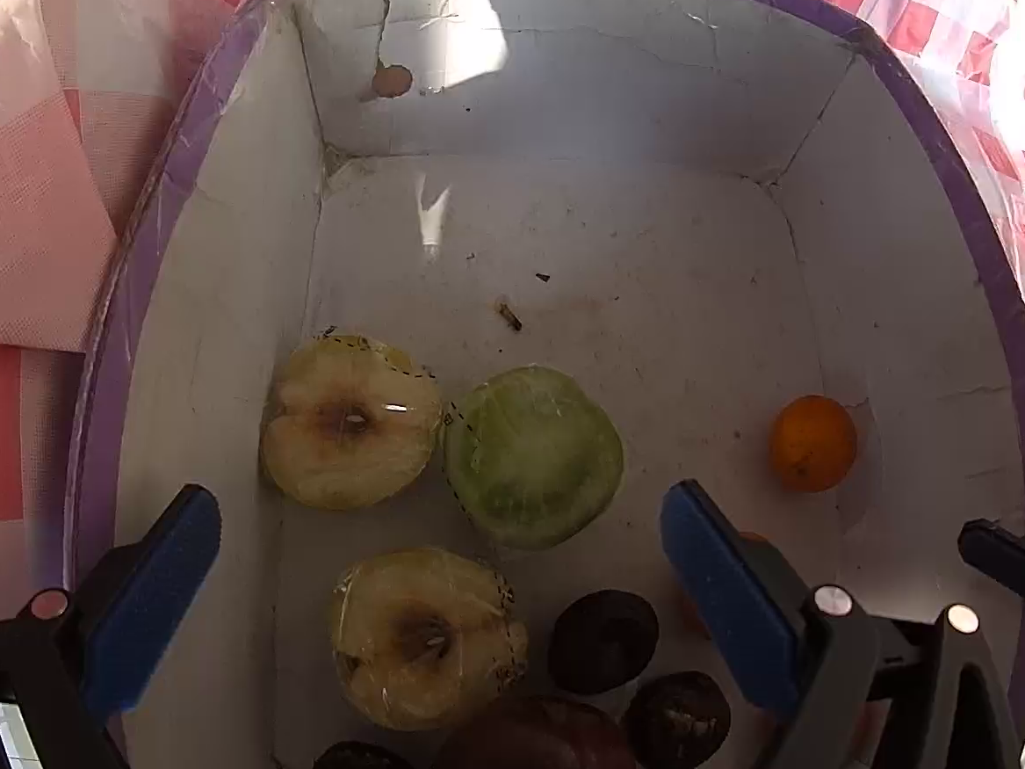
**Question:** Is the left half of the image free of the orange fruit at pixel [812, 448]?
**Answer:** yes

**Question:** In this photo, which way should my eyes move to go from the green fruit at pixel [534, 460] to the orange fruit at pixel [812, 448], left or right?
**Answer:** right

